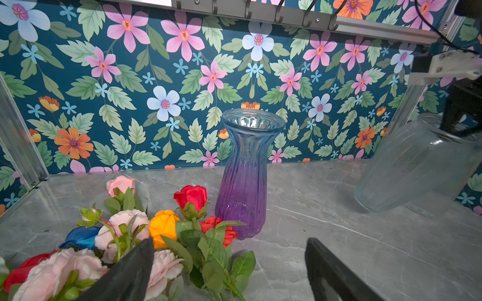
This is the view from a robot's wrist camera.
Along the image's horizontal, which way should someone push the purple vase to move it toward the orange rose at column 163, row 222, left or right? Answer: left
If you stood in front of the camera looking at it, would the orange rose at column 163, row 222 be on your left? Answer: no
